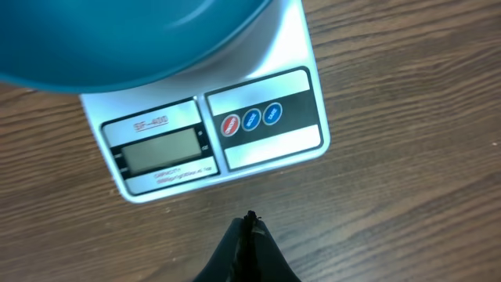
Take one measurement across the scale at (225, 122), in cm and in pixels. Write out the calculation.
Physical size ~ 15.3 cm
Opposite edges: (93, 134), (317, 72)
Apparent size = sqrt((317 - 93)**2 + (134 - 72)**2) = 232 px
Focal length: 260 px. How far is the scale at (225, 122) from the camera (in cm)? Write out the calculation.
Depth = focal length * physical size / apparent size = 260 * 15.3 / 232 = 17.1 cm
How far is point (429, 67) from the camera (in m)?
0.18
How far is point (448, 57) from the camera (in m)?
0.18
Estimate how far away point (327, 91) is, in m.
0.18
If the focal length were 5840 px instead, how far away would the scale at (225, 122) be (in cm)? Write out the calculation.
Depth = focal length * physical size / apparent size = 5840 * 15.3 / 232 = 385.1 cm
